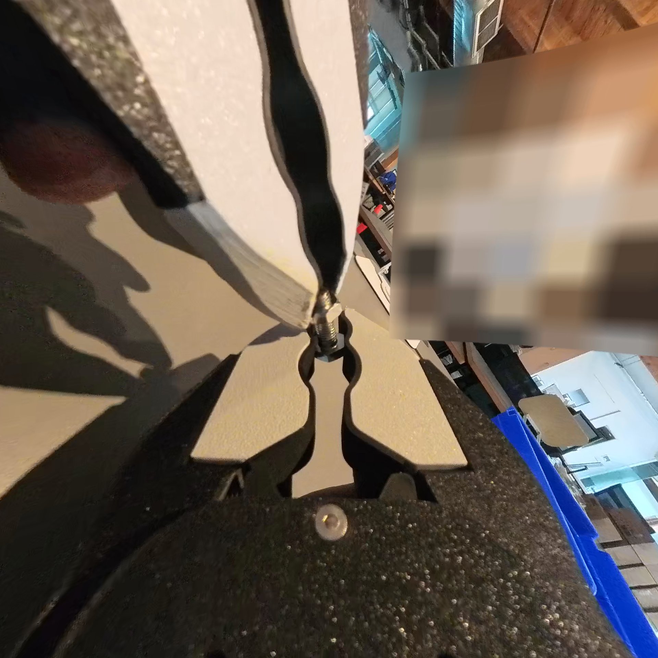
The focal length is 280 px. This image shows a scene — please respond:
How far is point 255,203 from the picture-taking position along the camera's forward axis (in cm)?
6.2

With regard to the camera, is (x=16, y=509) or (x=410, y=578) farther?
(x=16, y=509)

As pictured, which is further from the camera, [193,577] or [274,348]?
[274,348]

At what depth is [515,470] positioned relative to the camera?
6.1cm

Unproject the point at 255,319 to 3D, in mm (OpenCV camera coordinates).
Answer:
(-58, -7, 218)

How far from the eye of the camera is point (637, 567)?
5.726 ft

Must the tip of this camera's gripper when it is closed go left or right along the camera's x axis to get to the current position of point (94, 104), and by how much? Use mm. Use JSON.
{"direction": "left", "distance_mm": 34}

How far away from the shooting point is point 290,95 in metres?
0.072

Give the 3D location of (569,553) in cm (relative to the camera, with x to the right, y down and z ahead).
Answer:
(4.2, 3.9, 4.8)

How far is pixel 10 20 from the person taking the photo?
34 millimetres

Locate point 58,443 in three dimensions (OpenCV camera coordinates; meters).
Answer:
(-0.095, 0.040, 0.097)

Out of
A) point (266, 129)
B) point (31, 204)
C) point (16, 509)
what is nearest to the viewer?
point (266, 129)

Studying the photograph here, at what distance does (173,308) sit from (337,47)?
146mm

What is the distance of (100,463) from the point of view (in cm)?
10.3

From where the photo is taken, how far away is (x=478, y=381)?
5.655 feet

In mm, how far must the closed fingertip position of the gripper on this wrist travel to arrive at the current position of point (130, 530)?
110

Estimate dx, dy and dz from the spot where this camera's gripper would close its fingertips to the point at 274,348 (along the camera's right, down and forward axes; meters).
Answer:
(-0.018, 0.017, -0.047)

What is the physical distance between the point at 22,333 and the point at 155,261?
0.081 m

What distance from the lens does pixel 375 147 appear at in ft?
12.366

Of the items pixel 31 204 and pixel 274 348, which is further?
pixel 31 204

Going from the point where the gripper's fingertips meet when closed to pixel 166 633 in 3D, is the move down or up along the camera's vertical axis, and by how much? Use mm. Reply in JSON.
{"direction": "down", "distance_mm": 52}

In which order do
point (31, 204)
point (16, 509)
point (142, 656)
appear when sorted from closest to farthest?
point (142, 656) < point (16, 509) < point (31, 204)

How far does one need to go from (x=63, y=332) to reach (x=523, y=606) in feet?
0.534

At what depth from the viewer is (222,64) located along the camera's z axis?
0.050 metres

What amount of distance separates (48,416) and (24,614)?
55 millimetres

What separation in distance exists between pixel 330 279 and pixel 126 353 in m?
0.105
